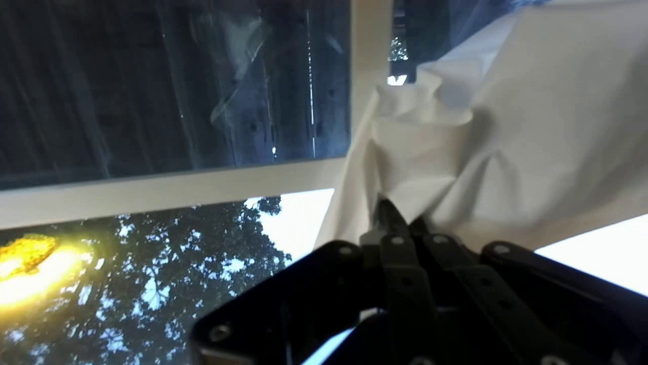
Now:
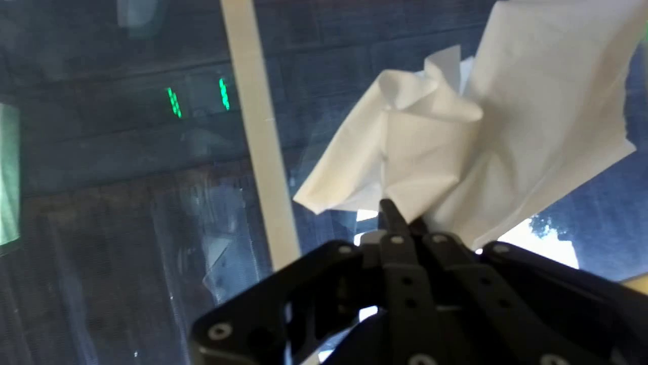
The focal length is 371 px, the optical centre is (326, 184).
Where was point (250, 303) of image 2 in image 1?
on the gripper
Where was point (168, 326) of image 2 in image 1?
[176, 137]
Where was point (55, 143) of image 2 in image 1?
out of view
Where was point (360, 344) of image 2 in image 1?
on the gripper
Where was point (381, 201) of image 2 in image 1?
moved
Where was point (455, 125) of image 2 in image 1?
moved
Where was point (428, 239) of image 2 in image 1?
on the gripper
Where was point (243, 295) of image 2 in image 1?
on the gripper
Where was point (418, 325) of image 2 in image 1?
on the gripper
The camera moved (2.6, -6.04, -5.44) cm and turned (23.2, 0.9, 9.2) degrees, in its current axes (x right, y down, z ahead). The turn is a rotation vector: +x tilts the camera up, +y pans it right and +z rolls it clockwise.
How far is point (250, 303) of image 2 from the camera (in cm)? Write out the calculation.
Match in image 1: it moves with the camera, so can't triangulate
Estimated depth ≈ 9.5 cm
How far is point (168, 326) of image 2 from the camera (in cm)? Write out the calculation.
Match in image 1: (176, 137)
Lens distortion: small
With the camera's turn undone = (176, 137) rotated by (-23.2, -0.9, -9.2) degrees = (169, 317)
Parallax in y = 317 − 326 = -9 px, too small to triangulate
Estimated depth ≈ 159.7 cm
